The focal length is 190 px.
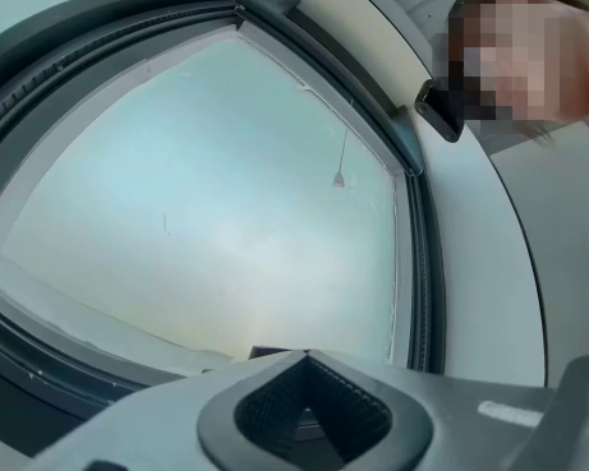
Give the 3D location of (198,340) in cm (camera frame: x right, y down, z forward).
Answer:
(-11.2, 11.8, 19.1)

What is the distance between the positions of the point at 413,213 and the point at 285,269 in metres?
0.502

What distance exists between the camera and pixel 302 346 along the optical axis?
0.267 m

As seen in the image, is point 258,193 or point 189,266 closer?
point 189,266

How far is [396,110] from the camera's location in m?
1.040

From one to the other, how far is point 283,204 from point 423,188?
58.7 centimetres

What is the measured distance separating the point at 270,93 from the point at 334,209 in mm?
314

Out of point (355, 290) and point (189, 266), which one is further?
point (355, 290)

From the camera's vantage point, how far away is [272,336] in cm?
24.6

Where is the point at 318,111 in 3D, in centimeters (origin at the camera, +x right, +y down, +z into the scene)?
(6.7, -35.9, 51.5)

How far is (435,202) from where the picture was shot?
2.003 feet

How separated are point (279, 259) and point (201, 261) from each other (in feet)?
0.375

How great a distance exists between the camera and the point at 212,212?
0.826 feet

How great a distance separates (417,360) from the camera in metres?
0.347

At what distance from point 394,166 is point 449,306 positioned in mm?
517

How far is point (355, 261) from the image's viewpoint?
0.408 m

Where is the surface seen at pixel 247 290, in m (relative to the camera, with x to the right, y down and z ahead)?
(-0.063, 0.072, 0.247)

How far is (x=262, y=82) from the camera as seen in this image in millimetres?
408

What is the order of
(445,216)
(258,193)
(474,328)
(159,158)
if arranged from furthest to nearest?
(445,216) → (474,328) → (258,193) → (159,158)

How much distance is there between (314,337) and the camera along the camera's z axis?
11.26 inches

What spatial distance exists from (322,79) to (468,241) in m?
0.635

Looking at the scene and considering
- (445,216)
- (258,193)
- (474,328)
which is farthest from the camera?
(445,216)

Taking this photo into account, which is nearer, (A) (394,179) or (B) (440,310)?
(B) (440,310)
